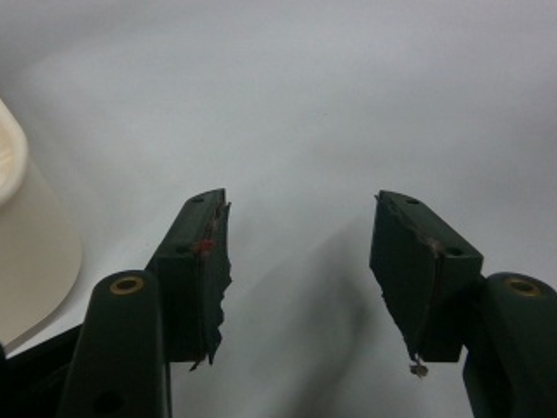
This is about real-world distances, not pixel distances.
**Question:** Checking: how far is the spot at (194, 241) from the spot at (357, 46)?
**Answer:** About 0.162 metres.

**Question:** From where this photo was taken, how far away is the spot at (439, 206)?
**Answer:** About 0.139 metres from the camera.

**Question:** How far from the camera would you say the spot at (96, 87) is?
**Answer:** Its depth is about 0.181 metres.

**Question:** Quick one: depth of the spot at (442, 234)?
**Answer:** Close to 0.077 metres.

